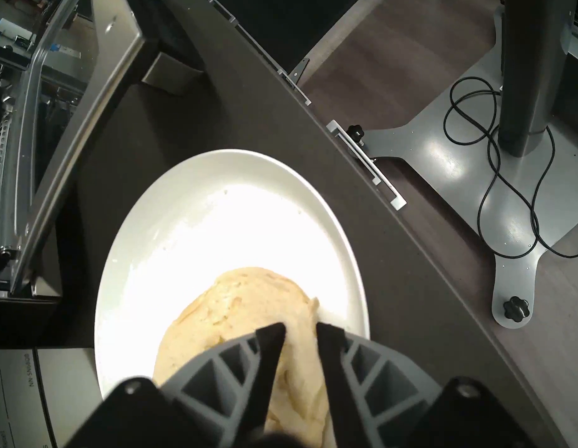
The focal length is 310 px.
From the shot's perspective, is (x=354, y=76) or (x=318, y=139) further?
(x=354, y=76)

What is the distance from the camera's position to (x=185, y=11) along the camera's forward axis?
26.7 centimetres

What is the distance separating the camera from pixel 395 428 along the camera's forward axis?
0.07 m

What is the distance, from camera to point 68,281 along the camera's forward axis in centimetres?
26.0

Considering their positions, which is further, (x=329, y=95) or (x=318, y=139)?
(x=329, y=95)

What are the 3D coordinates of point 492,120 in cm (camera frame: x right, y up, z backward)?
(57.6, 30.1, -80.7)

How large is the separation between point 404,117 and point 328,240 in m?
1.04

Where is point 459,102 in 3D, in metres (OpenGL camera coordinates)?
(0.509, 0.370, -0.870)

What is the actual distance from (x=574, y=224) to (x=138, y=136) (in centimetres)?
92.1

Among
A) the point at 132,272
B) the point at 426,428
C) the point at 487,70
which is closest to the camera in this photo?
the point at 426,428

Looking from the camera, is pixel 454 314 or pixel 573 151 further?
pixel 573 151

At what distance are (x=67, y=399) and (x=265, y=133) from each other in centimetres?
19.4

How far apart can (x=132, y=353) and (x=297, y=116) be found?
0.561 feet

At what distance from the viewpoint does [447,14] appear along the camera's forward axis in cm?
103.2

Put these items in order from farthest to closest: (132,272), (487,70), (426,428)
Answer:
(487,70), (132,272), (426,428)

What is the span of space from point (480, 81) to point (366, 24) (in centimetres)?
59.5

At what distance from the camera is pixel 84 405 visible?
0.16m

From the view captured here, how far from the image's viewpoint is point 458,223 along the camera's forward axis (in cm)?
83.6

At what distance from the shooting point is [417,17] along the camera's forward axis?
1.10 m

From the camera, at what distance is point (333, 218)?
13.0 cm

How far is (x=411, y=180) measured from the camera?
937 mm

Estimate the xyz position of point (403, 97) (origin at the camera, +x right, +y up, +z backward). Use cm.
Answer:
(39.8, 45.0, -105.1)
